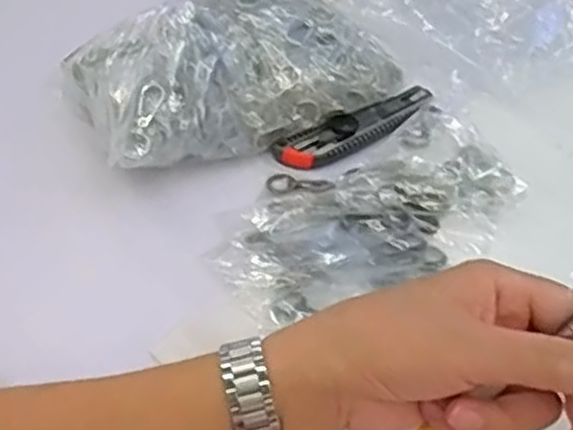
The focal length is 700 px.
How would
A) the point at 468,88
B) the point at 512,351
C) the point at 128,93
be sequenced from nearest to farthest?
the point at 512,351
the point at 128,93
the point at 468,88

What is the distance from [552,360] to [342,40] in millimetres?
322

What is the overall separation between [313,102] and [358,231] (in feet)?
0.395

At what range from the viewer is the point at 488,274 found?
34.0 centimetres

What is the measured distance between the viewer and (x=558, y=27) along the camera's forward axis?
636 millimetres

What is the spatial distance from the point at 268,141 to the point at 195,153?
0.202 ft

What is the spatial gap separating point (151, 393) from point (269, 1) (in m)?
0.350

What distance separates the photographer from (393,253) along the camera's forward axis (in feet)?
1.541

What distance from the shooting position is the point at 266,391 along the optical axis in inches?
12.53

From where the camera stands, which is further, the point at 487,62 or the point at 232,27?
the point at 487,62

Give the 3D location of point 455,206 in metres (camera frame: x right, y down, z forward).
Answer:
(0.121, -0.006, 0.509)

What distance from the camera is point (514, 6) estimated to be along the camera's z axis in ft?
2.111

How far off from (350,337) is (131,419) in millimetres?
107

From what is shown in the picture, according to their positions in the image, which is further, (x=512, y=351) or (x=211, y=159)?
(x=211, y=159)

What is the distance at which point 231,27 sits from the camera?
536 millimetres

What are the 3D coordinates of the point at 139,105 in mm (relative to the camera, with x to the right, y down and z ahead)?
(-103, -77, 485)

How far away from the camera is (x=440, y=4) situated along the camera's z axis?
0.661m

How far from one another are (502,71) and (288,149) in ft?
0.691

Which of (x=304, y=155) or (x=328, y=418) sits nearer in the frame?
(x=328, y=418)

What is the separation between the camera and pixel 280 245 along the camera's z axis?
46.9 centimetres

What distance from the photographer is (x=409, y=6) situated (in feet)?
2.132

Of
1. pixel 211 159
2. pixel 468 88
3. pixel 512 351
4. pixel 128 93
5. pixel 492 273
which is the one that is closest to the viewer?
pixel 512 351

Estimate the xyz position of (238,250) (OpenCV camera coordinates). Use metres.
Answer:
(-0.032, 0.024, 0.462)
